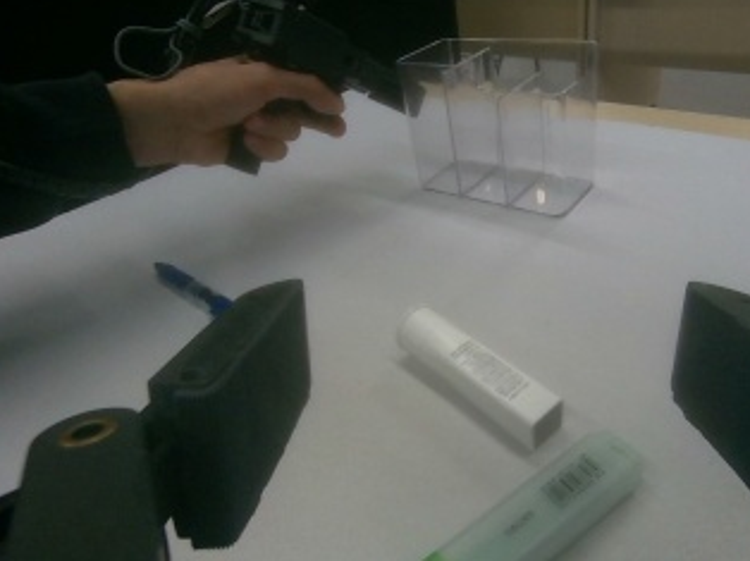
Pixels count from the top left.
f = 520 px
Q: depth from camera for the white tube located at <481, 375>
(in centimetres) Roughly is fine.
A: 23cm
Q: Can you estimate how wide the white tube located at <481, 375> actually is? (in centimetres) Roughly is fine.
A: 2cm
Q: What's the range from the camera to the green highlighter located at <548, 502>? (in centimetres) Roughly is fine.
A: 18cm
